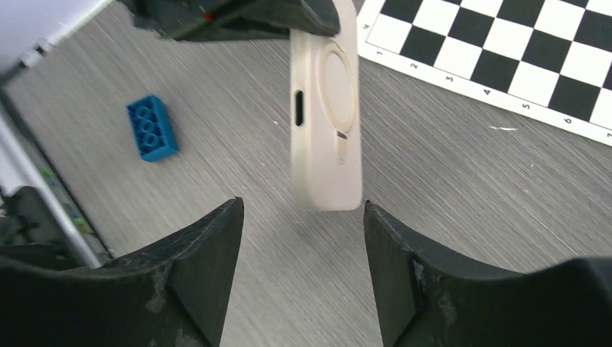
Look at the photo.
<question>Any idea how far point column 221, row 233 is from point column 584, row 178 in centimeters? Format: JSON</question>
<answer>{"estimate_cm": 32.5}</answer>
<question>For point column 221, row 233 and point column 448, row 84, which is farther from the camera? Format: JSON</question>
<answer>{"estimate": "point column 448, row 84"}</answer>
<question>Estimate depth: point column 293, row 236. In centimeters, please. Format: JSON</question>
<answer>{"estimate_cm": 30.0}</answer>
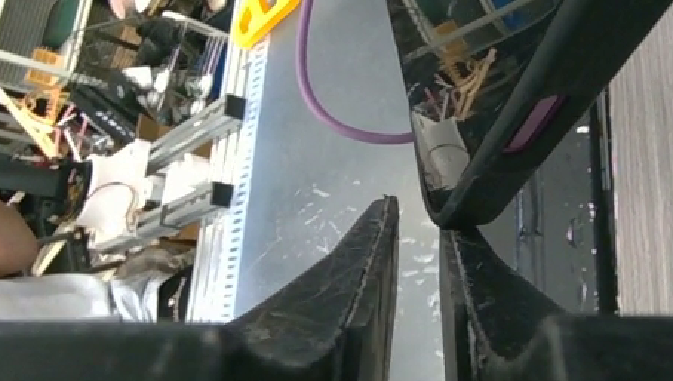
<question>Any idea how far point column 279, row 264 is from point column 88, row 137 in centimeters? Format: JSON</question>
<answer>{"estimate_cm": 214.7}</answer>
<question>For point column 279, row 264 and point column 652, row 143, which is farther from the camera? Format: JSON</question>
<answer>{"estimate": "point column 279, row 264"}</answer>
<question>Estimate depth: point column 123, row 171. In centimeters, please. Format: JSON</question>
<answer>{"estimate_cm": 103.4}</answer>
